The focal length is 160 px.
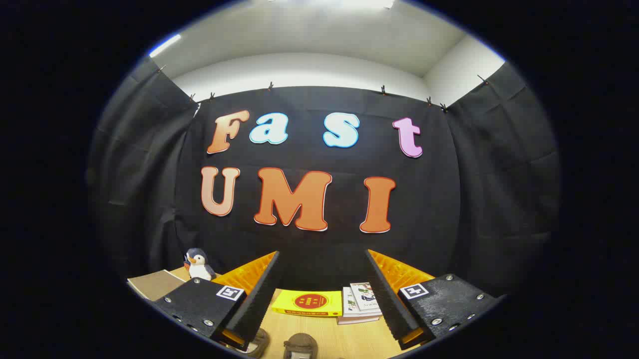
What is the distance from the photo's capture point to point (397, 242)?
717mm

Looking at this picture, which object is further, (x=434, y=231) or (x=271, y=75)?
(x=271, y=75)

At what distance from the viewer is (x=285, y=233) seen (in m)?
0.73

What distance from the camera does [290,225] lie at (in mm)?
742

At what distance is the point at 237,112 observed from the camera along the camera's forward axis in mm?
910

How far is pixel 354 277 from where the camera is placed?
2.224 ft

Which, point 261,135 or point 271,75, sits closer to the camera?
point 261,135

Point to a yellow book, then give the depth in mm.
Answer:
(308, 302), 465 mm

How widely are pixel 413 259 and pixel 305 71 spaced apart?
1.85 meters

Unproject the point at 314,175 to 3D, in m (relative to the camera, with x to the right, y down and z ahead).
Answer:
(-0.049, -0.055, 0.782)

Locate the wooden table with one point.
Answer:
(329,336)

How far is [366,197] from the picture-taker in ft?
2.50

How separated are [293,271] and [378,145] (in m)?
0.86

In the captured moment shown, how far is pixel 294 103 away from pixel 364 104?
0.43 meters

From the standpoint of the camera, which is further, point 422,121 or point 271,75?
point 271,75

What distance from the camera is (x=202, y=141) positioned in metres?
0.89

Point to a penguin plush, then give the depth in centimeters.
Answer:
(198, 264), 46.9 centimeters

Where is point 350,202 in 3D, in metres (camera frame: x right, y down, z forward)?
(0.120, 0.091, 0.757)

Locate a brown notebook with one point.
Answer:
(156, 284)

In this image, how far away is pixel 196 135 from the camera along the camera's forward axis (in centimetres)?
89.8

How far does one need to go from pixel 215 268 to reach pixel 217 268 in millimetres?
23
